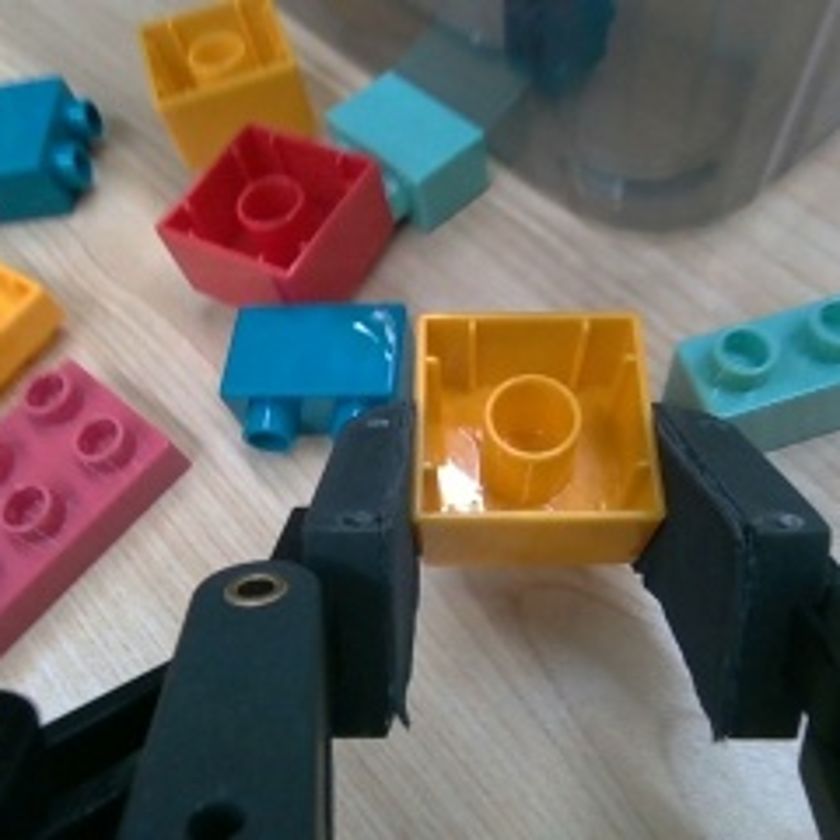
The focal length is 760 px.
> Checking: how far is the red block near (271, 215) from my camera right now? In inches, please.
5.9in
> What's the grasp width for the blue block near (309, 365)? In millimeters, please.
31mm
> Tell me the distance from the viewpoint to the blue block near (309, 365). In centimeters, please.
13.2cm
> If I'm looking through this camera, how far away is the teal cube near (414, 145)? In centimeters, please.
15.8cm
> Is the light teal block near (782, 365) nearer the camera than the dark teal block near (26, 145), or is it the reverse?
the light teal block
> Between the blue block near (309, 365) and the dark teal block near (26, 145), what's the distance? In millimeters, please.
96mm
